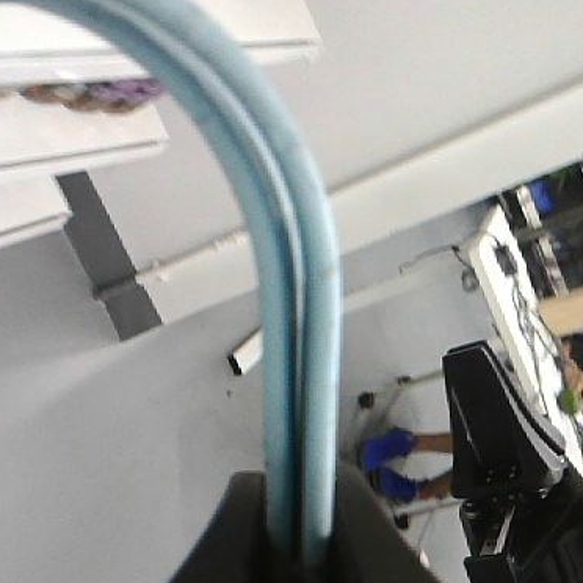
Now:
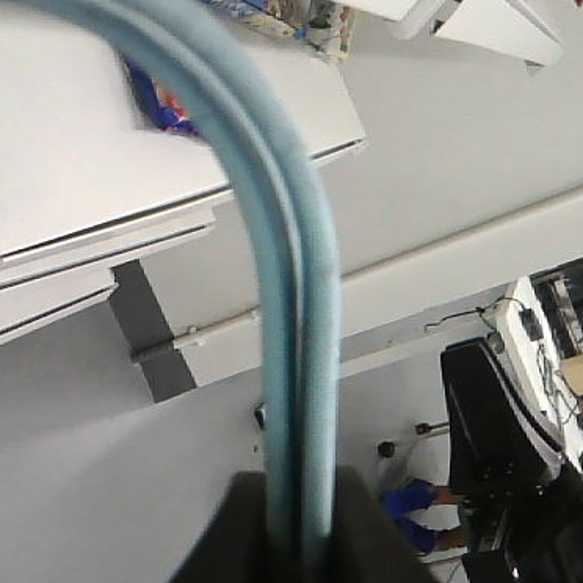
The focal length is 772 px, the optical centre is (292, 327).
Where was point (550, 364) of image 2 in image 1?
[526, 302]
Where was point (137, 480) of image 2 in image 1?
[100, 418]
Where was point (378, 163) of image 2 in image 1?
[339, 77]
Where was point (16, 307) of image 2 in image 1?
out of view
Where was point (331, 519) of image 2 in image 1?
on the gripper
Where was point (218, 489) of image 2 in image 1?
[188, 432]
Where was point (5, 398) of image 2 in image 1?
out of view
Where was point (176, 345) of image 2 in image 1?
[139, 280]
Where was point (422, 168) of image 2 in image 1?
[385, 80]
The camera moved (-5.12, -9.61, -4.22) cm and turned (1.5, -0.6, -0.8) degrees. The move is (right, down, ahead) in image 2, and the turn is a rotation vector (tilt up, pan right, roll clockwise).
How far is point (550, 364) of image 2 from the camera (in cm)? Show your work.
Match in image 1: (526, 302)
Lens distortion: small
Without the rotation = (526, 302) rotated by (-1.5, 0.6, 0.8) degrees = (535, 326)
Disparity in y = 326 - 364 = -38 px
Pixels from centre = 326 - 327 = -1 px
Depth = (focal length * move down - pixels from centre * move ahead) / disparity = (772 * (-9.61) - (-1) * (-4.22)) / (-38) = (-7418.92 - 4.22) / (-38) = -7423.14 / (-38) = 195.3 cm
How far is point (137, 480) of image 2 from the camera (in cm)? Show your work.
Match in image 1: (100, 418)
Lens distortion: small
Without the rotation = (100, 418) rotated by (-1.5, 0.6, 0.8) degrees = (107, 436)
Disparity in y = 436 - 480 = -44 px
Pixels from centre = 436 - 327 = 109 px
Depth = (focal length * move down - pixels from centre * move ahead) / disparity = (772 * (-9.61) - 109 * (-4.22)) / (-44) = (-7418.92 - (-459.98)) / (-44) = -6958.94 / (-44) = 158.2 cm
